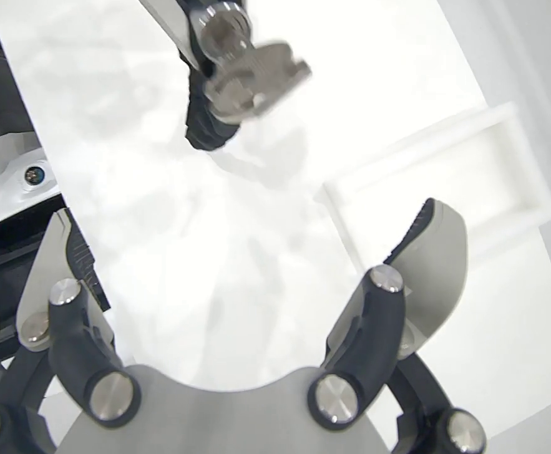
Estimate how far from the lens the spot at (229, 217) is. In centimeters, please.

I'd estimate 41.1 centimeters.

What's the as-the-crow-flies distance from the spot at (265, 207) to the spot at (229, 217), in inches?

Around 2.0 inches.

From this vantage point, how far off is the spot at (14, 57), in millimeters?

Looks like 351 millimeters.

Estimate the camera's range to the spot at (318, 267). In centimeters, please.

Roughly 43.3 centimeters.

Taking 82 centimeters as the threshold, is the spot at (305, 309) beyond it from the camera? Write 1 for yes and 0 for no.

0

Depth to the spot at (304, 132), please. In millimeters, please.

Maybe 410 millimeters.

